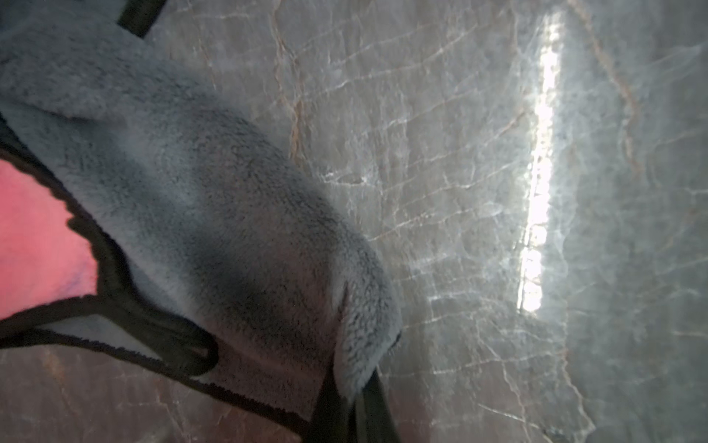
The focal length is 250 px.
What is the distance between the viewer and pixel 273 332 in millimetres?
95

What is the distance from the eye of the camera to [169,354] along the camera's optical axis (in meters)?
0.10

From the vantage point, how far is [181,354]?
101 mm

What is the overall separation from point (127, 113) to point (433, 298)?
0.438 ft

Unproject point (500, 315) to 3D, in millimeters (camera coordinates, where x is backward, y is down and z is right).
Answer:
(-88, 32, 53)

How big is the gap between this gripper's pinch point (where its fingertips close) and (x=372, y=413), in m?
0.03

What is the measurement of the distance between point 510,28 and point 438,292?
8.6 cm

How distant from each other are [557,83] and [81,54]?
0.17 metres

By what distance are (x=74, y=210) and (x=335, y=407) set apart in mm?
128

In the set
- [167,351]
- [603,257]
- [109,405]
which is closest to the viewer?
[603,257]

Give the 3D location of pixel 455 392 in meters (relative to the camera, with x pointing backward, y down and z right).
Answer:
(-0.093, 0.061, 0.039)

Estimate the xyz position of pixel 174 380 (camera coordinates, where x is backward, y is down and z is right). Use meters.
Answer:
(-0.121, 0.074, -0.086)

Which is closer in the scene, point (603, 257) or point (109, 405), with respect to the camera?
point (603, 257)

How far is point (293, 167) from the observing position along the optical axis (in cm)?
9.7

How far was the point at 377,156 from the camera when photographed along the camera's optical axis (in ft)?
0.30

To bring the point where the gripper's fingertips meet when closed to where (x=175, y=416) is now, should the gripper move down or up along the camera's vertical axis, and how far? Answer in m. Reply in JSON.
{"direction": "down", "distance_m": 0.041}

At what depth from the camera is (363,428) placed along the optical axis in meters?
0.06

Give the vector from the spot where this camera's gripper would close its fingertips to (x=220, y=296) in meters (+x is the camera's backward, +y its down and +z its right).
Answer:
(-0.003, -0.022, -0.052)

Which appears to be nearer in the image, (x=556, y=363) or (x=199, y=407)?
(x=556, y=363)

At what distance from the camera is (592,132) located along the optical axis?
0.08 metres

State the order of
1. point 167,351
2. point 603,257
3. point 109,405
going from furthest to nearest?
1. point 109,405
2. point 167,351
3. point 603,257

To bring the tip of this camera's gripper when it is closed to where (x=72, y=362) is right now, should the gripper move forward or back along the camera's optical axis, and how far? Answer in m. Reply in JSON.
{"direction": "forward", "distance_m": 0.041}

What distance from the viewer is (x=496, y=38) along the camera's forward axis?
0.08m

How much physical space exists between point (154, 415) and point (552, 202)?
7.82 inches

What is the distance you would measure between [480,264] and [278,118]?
9.2 centimetres

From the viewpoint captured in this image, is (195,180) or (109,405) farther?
(109,405)

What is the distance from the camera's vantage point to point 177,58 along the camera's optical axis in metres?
0.11
